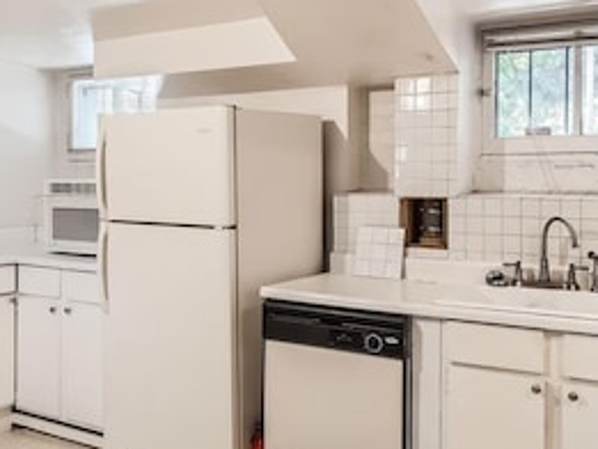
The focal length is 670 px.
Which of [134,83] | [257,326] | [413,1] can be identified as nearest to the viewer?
[413,1]

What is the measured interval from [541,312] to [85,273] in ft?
7.39

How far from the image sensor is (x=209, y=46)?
330 centimetres

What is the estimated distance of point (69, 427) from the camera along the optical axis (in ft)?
11.8

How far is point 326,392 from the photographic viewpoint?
2.65 m

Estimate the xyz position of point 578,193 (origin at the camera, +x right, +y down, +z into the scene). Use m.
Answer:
(1.24, -0.14, 2.98)

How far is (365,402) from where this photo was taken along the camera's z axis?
2573 millimetres

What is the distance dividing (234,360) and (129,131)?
1.12m

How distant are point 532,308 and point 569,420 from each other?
496mm

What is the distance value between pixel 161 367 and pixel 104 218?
2.44 feet

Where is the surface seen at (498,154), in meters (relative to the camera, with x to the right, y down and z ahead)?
(0.95, -0.34, 3.20)

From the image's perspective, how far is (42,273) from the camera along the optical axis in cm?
365

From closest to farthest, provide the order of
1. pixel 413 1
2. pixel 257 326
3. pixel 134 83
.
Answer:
pixel 413 1 → pixel 257 326 → pixel 134 83

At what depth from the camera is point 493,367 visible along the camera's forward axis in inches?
93.2

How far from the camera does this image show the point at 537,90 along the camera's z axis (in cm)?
314

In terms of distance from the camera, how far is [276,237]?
3035 mm

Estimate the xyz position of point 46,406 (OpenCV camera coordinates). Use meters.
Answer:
(-1.35, 0.97, 3.63)

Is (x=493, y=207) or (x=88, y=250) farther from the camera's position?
(x=88, y=250)

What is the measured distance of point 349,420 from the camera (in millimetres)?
2611

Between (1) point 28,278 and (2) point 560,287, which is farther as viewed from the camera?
(1) point 28,278

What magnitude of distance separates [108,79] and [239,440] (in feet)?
6.62

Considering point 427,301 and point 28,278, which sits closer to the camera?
point 427,301

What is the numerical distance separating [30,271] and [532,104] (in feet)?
8.99
